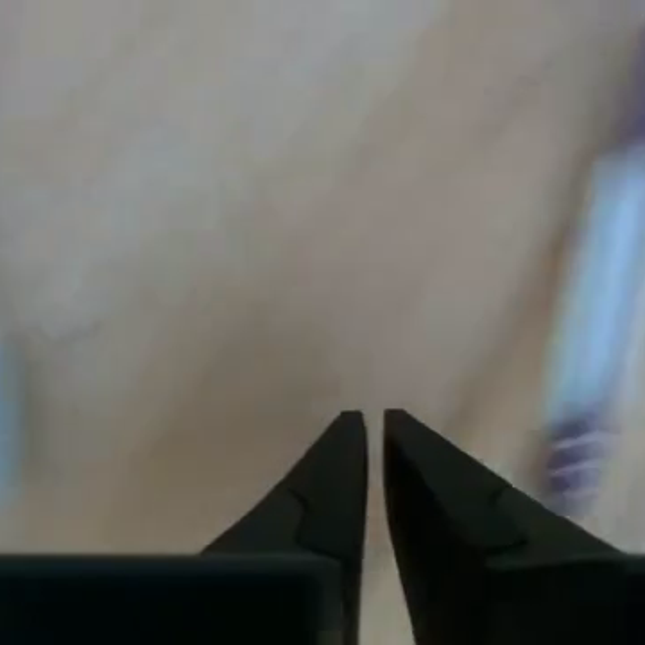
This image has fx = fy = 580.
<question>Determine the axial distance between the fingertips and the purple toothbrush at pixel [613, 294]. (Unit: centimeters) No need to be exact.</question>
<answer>Something like 2 centimeters.</answer>
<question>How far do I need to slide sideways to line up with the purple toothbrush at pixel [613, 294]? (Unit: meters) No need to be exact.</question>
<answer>Maybe 0.05 meters right.</answer>
